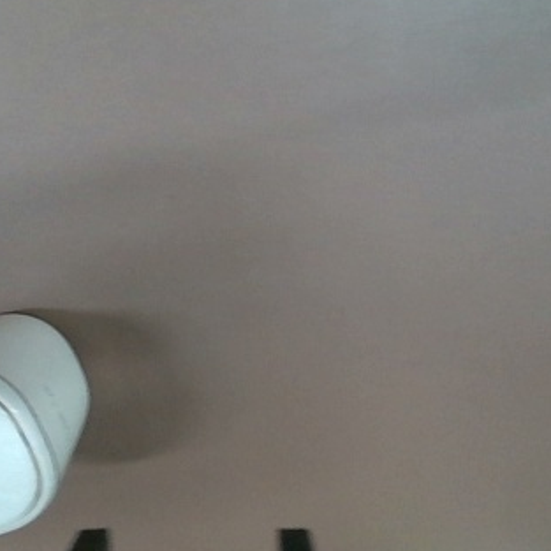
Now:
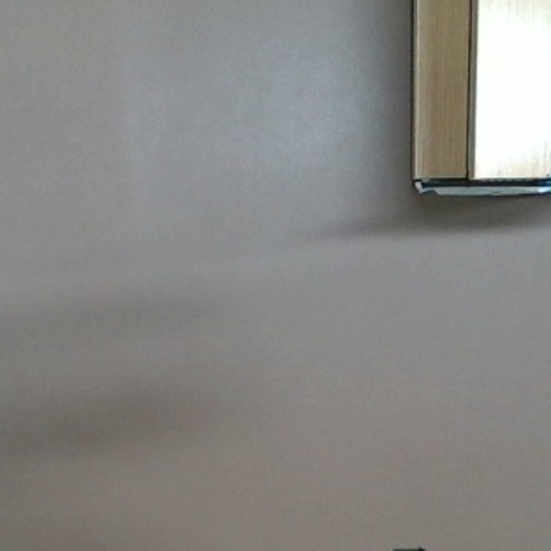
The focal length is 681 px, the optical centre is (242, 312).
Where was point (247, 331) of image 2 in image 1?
[521, 195]
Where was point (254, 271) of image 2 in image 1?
[533, 119]
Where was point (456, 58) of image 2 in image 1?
out of view
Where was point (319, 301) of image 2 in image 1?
out of view
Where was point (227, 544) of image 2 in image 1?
[489, 439]
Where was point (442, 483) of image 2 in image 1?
out of view
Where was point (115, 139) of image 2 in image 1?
out of view
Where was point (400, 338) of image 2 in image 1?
out of view
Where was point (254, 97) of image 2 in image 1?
out of view
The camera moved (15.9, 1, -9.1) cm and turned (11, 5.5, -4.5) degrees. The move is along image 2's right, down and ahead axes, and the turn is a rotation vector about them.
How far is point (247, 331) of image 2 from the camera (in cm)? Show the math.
Match in image 1: (521, 195)
Lens distortion: small
With the camera's turn undone = (521, 195) rotated by (-11, -5.5, 4.5) degrees = (447, 347)
Parallax in x = 447 - 247 = 200 px
Pixels from centre = 447 - 242 = 205 px
Depth = (focal length · move right - pixels from centre · move ahead) / parallax = (681 · 15.9 - 205 · (-9.1)) / 200 = (10827.9 - (-1865.5)) / 200 = 12693.4 / 200 = 63.5 cm
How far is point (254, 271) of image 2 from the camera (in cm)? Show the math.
Match in image 1: (533, 119)
Lens distortion: small
With the camera's turn undone = (533, 119) rotated by (-11, -5.5, 4.5) degrees = (459, 278)
Parallax in x = 459 - 254 = 205 px
Pixels from centre = 459 - 242 = 217 px
Depth = (focal length · move right - pixels from centre · move ahead) / parallax = (681 · 15.9 - 217 · (-9.1)) / 205 = (10827.9 - (-1974.7)) / 205 = 12802.6 / 205 = 62.5 cm
